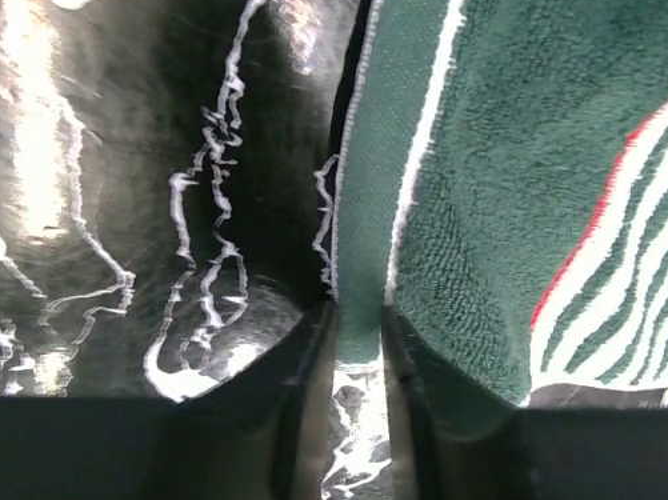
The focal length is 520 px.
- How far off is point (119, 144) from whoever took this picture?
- Approximately 11.3 cm.
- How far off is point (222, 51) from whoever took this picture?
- Approximately 10.8 cm.
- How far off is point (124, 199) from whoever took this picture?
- Approximately 11.9 cm.
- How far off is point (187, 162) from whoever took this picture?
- Approximately 11.8 cm.
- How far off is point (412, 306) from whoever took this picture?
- Approximately 15.0 cm.
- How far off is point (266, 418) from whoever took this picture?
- Approximately 7.1 cm.
